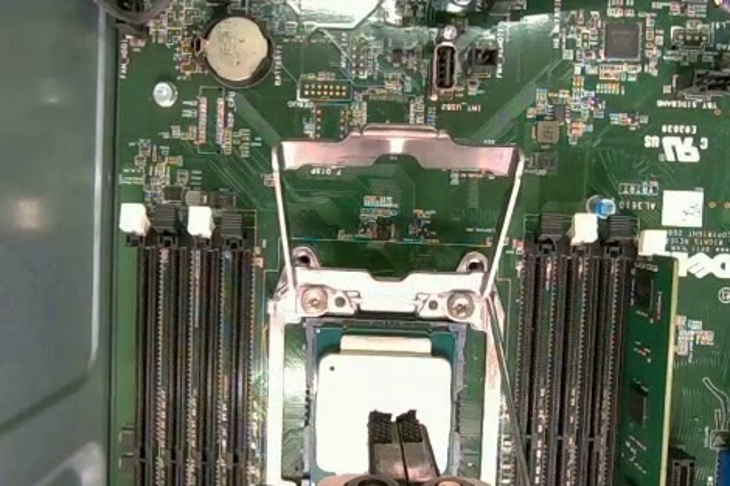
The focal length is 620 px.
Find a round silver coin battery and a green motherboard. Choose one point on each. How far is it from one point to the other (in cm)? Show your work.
Round silver coin battery: pixel (238, 47), depth ≈ 19.4 cm
Green motherboard: pixel (598, 97), depth ≈ 19.9 cm
Offset across the image ≈ 11.7 cm
Depth offset = 19.9 − 19.4 = 0.5 cm
Distance = √(offset across the image² + depth offset²) = √(11.7² + 0.5²) = 11.7 cm
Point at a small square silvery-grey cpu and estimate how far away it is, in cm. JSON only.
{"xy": [359, 385], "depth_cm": 19.5}
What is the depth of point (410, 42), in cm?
19.9
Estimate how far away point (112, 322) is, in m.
0.203
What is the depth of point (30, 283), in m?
0.160
